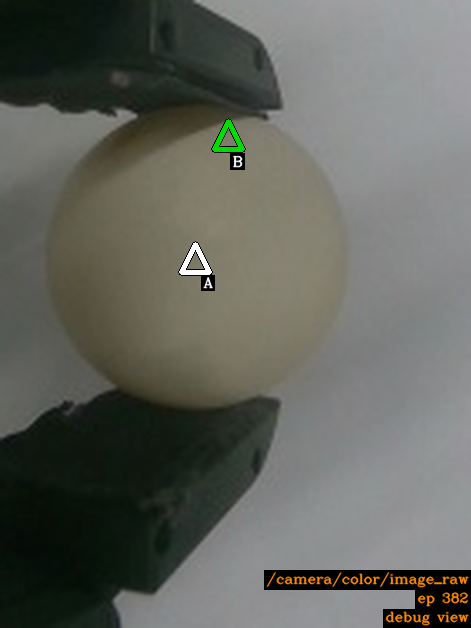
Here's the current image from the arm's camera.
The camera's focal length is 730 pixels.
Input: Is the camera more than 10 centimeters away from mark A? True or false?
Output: False.
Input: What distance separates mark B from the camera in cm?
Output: Around 7.6 centimeters.
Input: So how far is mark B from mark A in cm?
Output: Around 1.4 centimeters.
